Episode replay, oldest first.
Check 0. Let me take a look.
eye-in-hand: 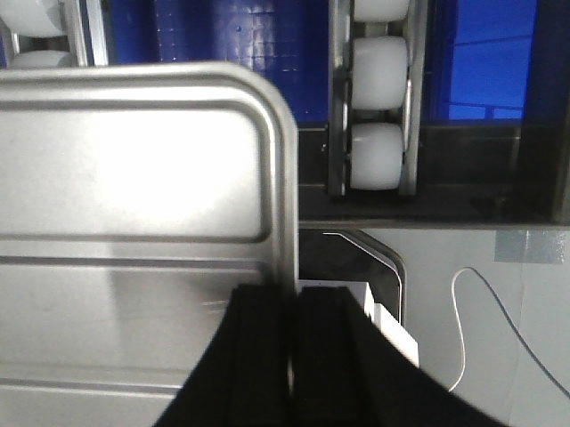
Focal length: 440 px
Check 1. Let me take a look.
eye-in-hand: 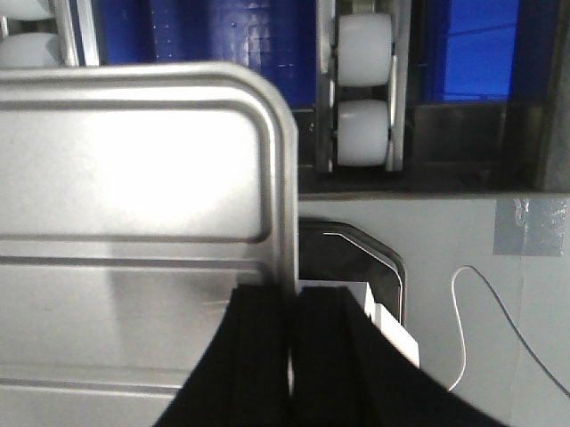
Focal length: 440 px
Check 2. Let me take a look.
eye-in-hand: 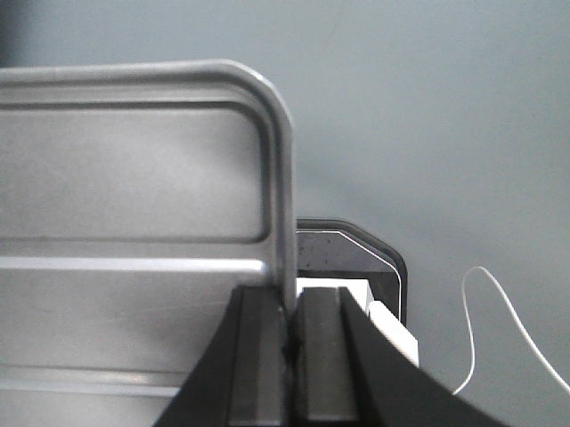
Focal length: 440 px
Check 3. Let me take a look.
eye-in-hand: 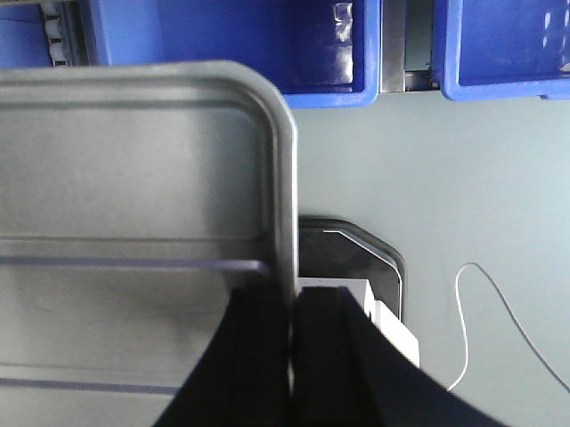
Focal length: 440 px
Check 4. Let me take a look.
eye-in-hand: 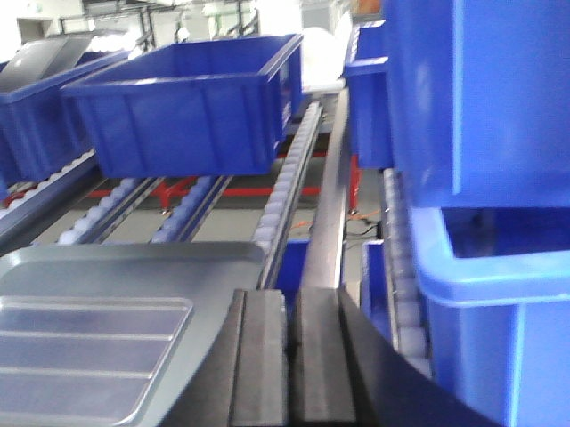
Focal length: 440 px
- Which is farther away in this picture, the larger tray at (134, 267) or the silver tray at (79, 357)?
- the larger tray
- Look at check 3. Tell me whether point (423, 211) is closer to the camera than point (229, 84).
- no
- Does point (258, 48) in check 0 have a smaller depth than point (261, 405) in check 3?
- no
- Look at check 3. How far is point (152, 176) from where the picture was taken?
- 0.128m
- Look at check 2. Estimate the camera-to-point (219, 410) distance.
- 0.069m
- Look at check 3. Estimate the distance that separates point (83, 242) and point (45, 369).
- 0.056m
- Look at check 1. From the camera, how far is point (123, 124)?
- 0.121m
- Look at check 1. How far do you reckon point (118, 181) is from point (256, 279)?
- 0.049m
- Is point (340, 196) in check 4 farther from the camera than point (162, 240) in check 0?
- yes
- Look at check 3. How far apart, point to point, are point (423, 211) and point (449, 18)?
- 0.516m
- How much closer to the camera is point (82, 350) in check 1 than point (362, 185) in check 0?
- 0.076m
